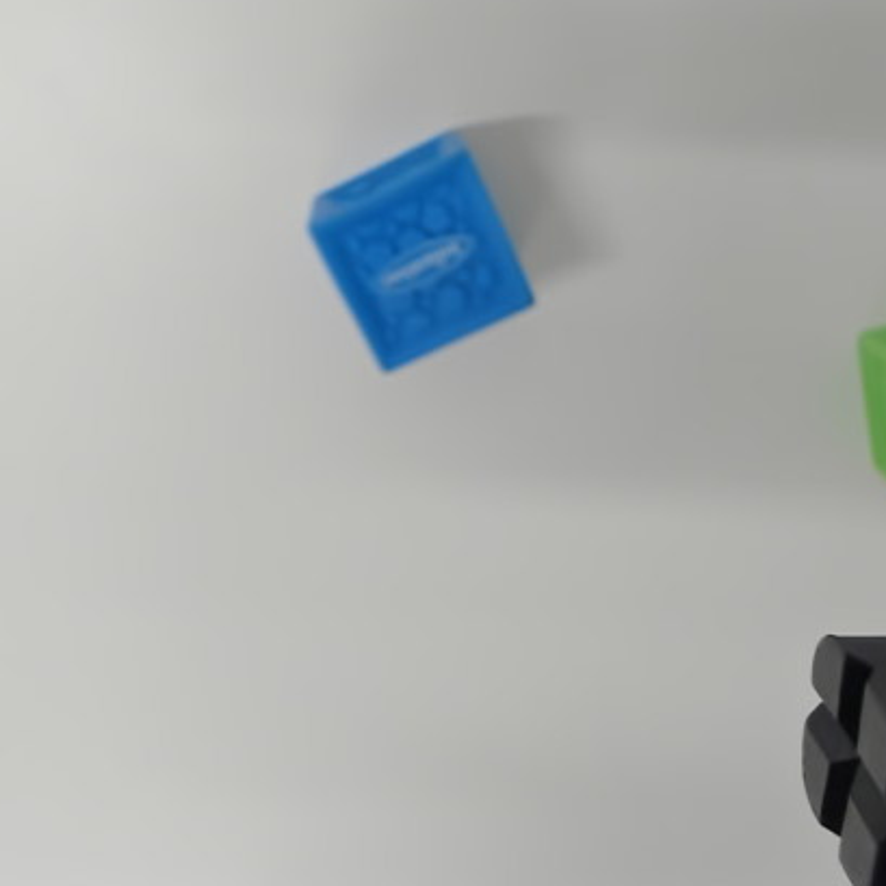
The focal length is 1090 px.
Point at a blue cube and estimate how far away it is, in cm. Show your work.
Pixel: (412, 241)
Endpoints: (340, 289), (497, 215)
Apparent span = sqrt((497 - 340)**2 + (289 - 215)**2) = 174 px
Physical span ~ 5.3 cm
Depth = focal length * physical span / apparent span = 1090 * 5.3 / 174 = 33.2 cm
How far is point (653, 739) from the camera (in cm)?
45.1
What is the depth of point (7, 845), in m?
0.462
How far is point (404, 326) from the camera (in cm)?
34.2
